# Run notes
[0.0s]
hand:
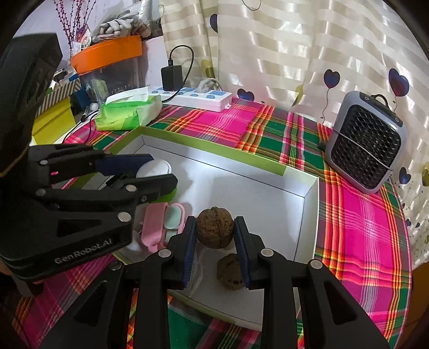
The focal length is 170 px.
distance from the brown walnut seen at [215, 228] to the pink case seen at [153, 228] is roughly 54 millimetres
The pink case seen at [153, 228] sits 124 millimetres from the camera.
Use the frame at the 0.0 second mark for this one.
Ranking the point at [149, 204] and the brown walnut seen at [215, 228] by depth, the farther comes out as the point at [149, 204].
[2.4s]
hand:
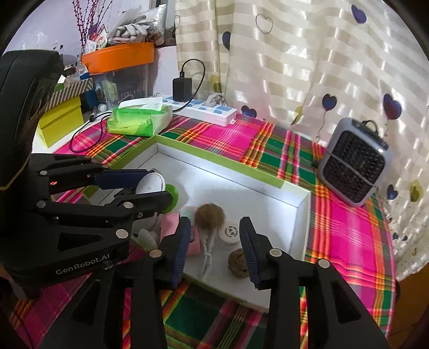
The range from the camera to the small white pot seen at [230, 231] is 159 millimetres.
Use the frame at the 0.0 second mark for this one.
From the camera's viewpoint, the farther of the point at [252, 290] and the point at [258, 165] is the point at [258, 165].
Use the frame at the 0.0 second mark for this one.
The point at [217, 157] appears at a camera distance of 193 millimetres.
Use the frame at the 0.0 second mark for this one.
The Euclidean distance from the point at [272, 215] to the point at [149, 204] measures 119 millimetres.
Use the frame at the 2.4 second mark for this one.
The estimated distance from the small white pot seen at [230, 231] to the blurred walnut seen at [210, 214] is 27 millimetres.
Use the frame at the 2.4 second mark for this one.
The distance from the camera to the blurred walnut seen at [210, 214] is 163 millimetres.
